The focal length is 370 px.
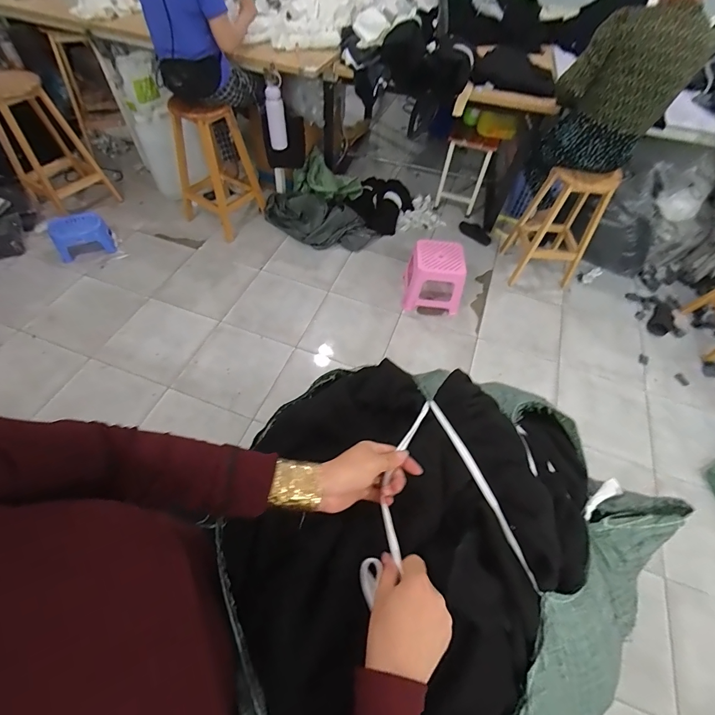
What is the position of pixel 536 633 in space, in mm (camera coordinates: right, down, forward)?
(204, 316, 422)

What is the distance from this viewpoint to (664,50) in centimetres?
123.2

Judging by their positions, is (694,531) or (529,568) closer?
(529,568)

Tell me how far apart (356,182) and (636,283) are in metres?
1.702

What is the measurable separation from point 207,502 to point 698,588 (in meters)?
1.798

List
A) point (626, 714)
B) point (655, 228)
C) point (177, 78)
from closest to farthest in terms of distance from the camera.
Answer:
point (626, 714)
point (177, 78)
point (655, 228)

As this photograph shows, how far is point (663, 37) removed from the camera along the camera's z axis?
1.218m

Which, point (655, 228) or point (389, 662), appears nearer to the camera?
point (389, 662)

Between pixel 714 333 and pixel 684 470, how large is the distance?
34.81 inches

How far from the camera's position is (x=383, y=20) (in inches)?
62.50

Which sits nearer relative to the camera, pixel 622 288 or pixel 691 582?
pixel 691 582

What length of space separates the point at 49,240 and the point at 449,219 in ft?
7.412

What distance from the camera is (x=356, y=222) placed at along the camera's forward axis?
211.1 centimetres

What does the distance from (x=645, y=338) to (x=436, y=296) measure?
42.79 inches

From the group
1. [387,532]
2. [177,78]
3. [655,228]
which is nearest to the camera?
[387,532]

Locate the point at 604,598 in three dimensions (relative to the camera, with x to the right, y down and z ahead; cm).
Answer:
(31.1, 30.3, 46.4)

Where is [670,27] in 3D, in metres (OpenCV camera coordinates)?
(1.020, -1.075, 1.206)

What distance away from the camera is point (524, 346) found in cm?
181.5

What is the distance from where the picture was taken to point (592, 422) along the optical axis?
162.0cm

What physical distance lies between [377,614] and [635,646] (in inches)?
54.72

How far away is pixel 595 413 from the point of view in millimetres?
1653

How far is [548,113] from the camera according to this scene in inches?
65.39

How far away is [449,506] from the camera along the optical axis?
0.449 m
